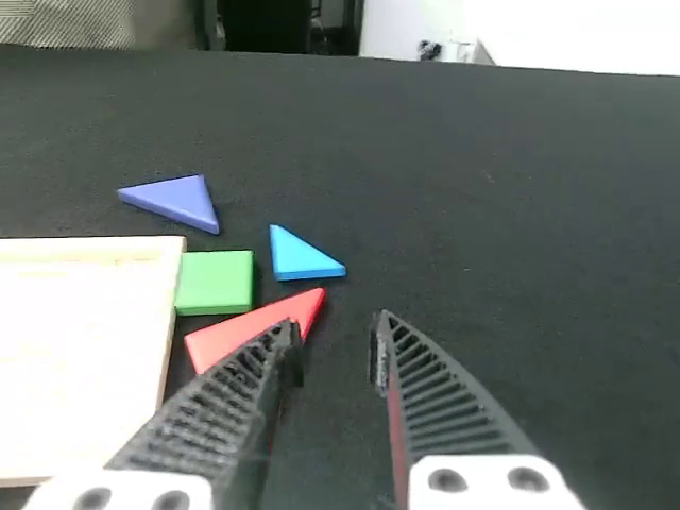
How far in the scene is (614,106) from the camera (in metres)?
0.409

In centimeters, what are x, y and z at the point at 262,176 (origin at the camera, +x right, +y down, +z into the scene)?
(-4.6, -4.5, 31.0)

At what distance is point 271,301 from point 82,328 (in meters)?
0.087

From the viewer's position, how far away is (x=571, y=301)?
251 millimetres

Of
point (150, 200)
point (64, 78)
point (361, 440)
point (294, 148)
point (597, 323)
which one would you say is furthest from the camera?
point (64, 78)

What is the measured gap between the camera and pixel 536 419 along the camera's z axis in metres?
0.207

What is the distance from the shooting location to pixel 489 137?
1.185 feet

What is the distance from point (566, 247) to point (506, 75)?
217 millimetres

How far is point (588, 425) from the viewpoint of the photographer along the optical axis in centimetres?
20.7

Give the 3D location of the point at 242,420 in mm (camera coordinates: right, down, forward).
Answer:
(-17, 32, 90)

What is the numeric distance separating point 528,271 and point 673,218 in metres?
0.124

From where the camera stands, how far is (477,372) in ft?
0.718

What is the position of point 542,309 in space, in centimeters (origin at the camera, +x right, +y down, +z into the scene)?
(10.6, 3.1, 24.5)

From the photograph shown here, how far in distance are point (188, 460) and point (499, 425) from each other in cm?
5.5

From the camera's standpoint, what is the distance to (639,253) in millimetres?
282

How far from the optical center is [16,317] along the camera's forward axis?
0.226 metres

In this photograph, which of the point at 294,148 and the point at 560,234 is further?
the point at 294,148

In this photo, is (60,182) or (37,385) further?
(60,182)

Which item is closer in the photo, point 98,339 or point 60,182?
point 98,339

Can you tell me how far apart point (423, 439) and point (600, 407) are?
6.54 inches

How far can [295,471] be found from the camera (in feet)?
0.611

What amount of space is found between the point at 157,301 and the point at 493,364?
16.0cm

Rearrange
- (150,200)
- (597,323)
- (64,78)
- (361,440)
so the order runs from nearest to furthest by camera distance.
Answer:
(361,440), (597,323), (150,200), (64,78)
